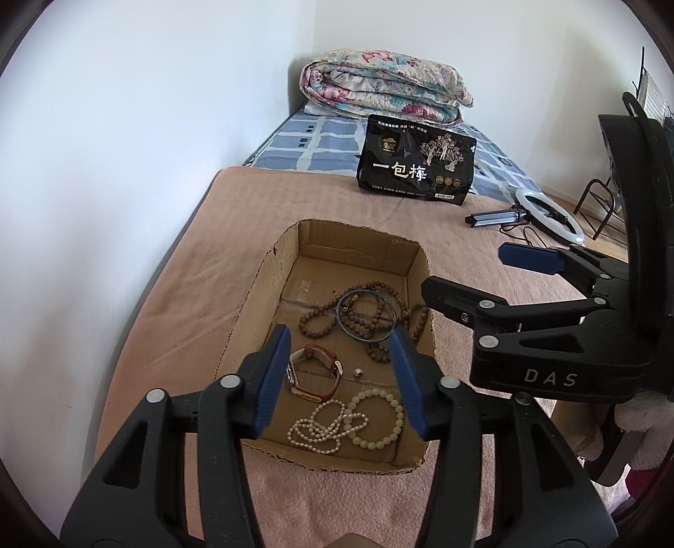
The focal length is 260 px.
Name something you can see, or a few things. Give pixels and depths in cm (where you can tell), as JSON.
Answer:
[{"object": "cardboard box", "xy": [270, 291], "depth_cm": 28.0}, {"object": "pearl strand", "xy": [317, 431]}]

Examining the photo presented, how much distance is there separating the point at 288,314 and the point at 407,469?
0.678ft

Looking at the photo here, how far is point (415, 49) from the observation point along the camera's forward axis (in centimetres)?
104.1

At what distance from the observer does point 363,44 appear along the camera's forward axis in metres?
1.051

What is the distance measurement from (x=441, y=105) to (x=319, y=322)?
106.9cm

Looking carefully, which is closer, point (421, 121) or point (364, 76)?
point (364, 76)

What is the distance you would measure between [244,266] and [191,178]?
0.711 ft

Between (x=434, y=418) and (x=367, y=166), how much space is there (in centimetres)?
45.6

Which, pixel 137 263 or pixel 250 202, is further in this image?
pixel 250 202

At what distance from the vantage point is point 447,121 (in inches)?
37.35

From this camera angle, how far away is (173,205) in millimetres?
358

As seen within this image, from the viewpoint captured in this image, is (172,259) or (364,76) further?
(364,76)

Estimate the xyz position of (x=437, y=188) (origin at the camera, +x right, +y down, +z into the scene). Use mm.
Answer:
(199, -155, 480)

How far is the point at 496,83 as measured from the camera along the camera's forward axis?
3.579 ft

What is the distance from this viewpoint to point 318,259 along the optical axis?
354 millimetres

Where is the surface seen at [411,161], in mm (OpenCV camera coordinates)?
(141, -201, 458)

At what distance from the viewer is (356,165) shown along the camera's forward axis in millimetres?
607

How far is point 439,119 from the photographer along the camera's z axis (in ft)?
3.096
